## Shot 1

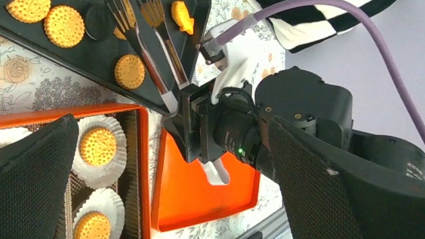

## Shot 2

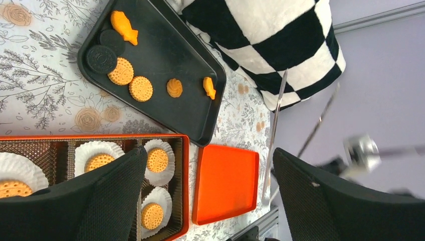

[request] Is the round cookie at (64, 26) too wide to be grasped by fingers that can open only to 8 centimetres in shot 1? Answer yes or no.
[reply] No.
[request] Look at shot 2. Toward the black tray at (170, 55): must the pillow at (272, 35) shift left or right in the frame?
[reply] Left.
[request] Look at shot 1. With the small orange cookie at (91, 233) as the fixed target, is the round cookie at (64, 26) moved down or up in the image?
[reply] Down.
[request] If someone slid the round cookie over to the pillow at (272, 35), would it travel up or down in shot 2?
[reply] Up.
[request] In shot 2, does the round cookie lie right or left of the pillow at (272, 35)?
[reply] Left.
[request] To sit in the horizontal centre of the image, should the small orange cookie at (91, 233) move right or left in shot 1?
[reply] Right.
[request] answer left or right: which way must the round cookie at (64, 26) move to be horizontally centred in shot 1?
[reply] Right.
